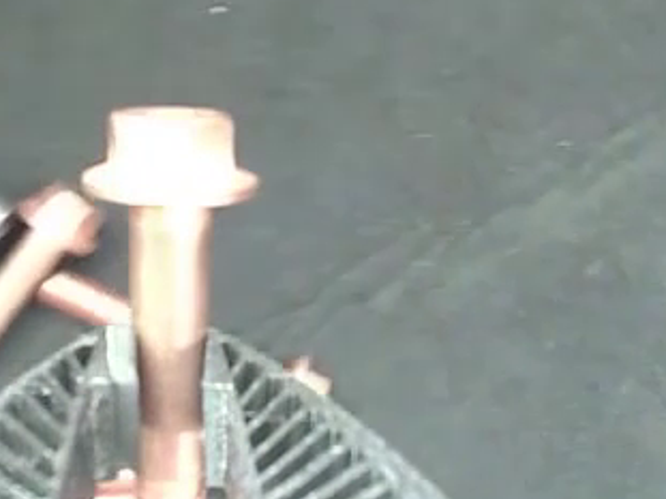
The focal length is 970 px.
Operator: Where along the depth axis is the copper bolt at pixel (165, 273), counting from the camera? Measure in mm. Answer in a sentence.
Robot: The copper bolt at pixel (165, 273) sits 127 mm from the camera.
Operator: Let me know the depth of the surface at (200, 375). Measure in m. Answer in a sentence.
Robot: The surface at (200, 375) has a depth from the camera of 0.134 m.
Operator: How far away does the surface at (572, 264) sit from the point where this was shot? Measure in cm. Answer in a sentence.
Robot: The surface at (572, 264) is at a depth of 24.7 cm.
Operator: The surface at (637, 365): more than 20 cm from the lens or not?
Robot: Yes.
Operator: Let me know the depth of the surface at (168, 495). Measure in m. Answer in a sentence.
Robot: The surface at (168, 495) lies at roughly 0.137 m from the camera.
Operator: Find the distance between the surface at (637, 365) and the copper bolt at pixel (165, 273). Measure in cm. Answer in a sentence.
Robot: Between the surface at (637, 365) and the copper bolt at pixel (165, 273), the distance is 15.8 cm.
